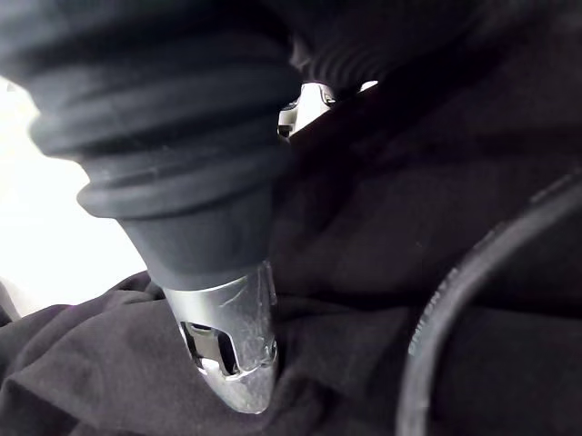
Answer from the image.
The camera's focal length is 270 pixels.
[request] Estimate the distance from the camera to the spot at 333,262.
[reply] about 9.9 centimetres
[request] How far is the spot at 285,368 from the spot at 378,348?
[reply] about 2.9 centimetres
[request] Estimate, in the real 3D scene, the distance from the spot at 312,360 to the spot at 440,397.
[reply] about 3.7 centimetres
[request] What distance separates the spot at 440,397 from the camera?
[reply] about 7.9 centimetres
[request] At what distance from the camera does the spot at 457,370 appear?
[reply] about 7.8 centimetres
